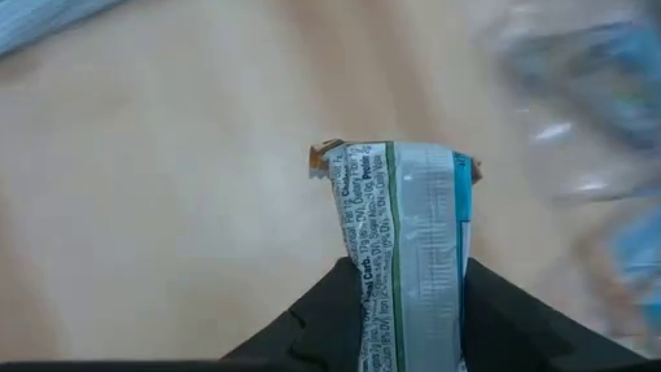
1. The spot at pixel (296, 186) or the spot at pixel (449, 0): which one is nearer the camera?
spot at pixel (296, 186)
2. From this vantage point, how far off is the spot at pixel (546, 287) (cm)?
26.2
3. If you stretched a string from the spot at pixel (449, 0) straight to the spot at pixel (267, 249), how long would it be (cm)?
21.5
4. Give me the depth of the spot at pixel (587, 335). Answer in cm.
6.3
